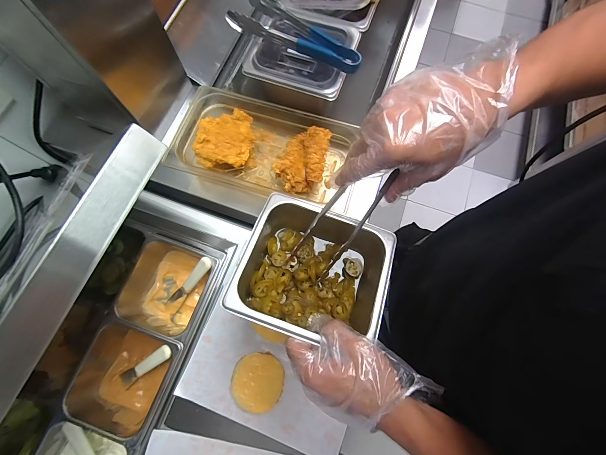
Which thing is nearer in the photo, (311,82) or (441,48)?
(311,82)

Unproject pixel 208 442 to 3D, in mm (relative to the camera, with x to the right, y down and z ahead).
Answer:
(-163, 369, 480)

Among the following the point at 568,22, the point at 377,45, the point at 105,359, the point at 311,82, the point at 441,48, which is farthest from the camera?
the point at 441,48

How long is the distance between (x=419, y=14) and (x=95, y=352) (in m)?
0.99

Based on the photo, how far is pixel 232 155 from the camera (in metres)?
0.49

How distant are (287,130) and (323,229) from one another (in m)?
0.25

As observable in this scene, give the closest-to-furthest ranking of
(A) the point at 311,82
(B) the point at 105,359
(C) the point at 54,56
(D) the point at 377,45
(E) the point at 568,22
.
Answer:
(E) the point at 568,22, (C) the point at 54,56, (A) the point at 311,82, (B) the point at 105,359, (D) the point at 377,45

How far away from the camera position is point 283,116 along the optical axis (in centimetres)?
52.8

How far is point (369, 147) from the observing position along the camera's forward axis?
0.26m

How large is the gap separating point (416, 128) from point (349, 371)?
0.750 feet

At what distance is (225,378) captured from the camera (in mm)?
511

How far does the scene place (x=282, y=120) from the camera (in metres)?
0.52

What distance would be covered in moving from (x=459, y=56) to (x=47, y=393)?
7.773ft

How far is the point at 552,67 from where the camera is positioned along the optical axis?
229 mm

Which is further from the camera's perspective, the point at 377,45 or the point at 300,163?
the point at 377,45

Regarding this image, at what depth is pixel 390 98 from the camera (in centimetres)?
25.3

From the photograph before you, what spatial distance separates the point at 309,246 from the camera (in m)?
0.40

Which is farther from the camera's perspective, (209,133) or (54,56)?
(209,133)

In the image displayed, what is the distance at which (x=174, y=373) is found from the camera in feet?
1.63

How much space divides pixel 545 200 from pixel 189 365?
57.0cm

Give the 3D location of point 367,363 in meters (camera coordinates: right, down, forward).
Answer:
(0.061, 0.129, 0.266)

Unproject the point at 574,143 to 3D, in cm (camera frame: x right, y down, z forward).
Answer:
(104.0, -32.2, 107.3)

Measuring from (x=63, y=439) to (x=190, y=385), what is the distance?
22.6cm
